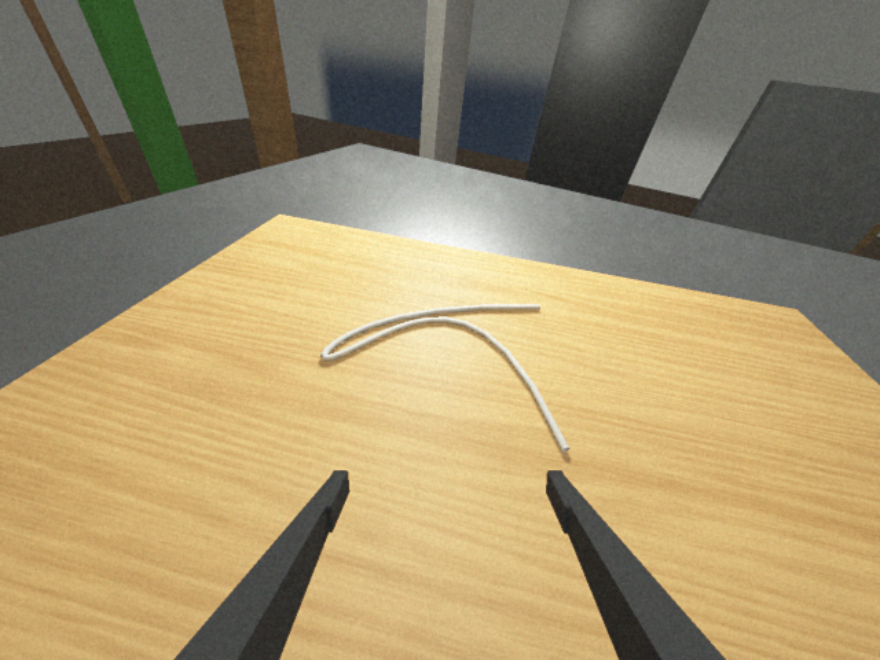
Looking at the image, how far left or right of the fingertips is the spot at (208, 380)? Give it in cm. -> left 17.3
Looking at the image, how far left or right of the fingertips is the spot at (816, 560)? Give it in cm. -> right 21.0
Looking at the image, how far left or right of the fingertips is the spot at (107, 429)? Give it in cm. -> left 20.9
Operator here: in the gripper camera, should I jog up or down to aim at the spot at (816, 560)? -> down
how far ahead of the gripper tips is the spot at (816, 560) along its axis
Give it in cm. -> 4.8
